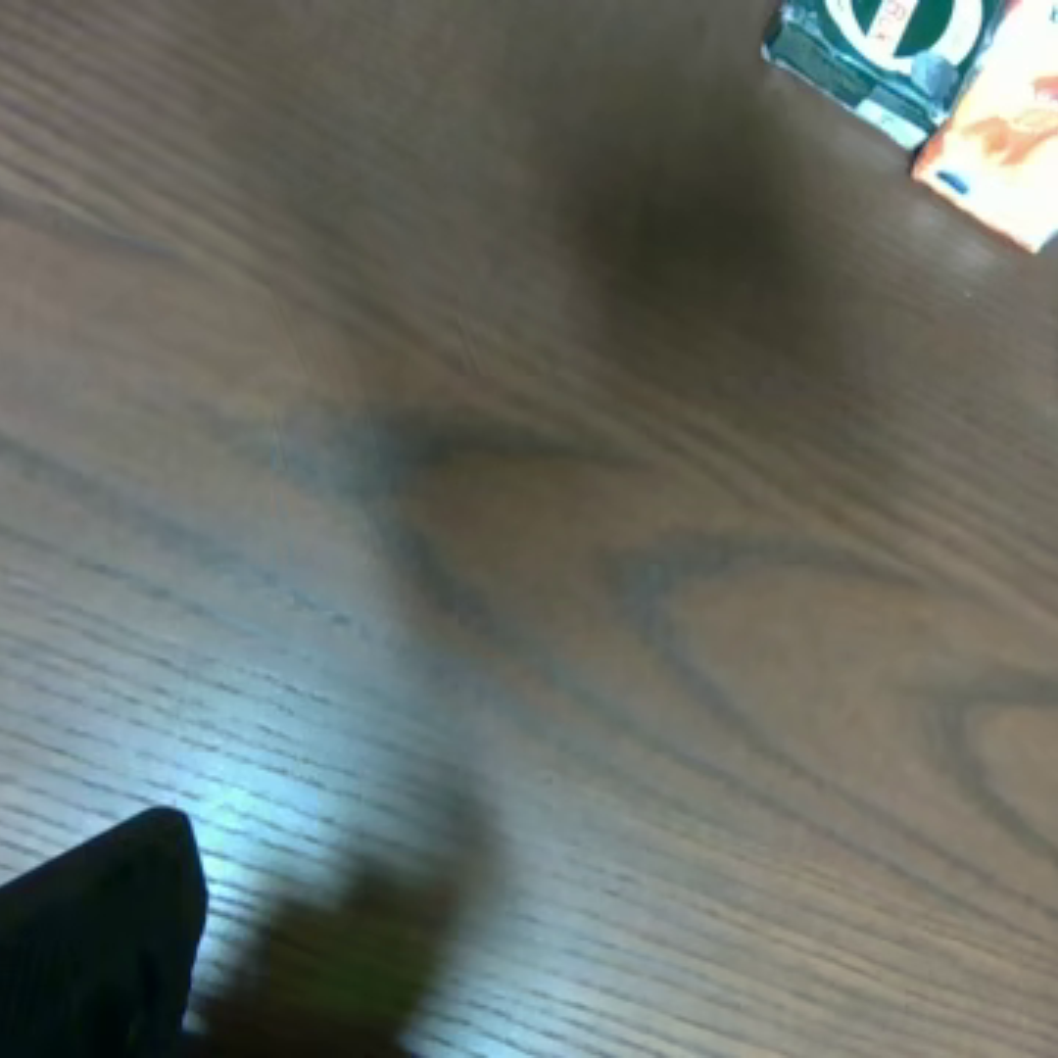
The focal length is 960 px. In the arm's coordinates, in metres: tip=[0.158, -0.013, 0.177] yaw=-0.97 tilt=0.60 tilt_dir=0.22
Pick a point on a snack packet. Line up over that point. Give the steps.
Snack packet: pixel (1015, 151)
Spot straight below the gripper: (488, 706)
Error right in the image: about 0.158 m
Error up in the image: about 0.174 m
Image right, in the arm's axes = (cos(yaw), sin(yaw)) = (cos(-0.97), sin(-0.97)) = (0.565, -0.825)
Image up, in the arm's axes = (-sin(yaw), cos(yaw)) = (0.825, 0.565)
Move = error right * image right + error up * image up = 0.158 * (0.565, -0.825) + 0.174 * (0.825, 0.565) = (0.233, -0.032) m
Target = tip + move = (0.158, -0.013) + (0.233, -0.032) = (0.391, -0.045) m
Length of the move = sqrt(0.233^2 + (-0.032)^2) = 0.235 m
Lined up already (within 0.02 m)? 0.235 >= 0.02, so no
